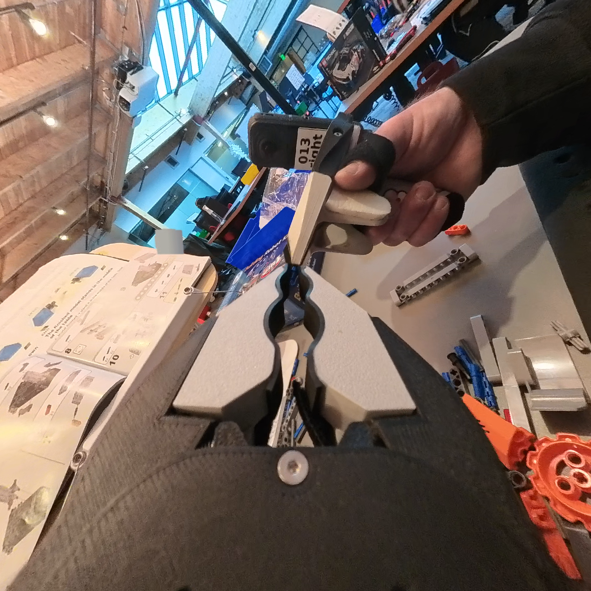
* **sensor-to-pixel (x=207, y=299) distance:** 13.7 inches.
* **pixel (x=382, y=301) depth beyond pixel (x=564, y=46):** 5.9 inches.
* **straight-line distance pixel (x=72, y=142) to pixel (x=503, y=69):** 236.8 inches.
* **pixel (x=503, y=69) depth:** 6.5 inches.
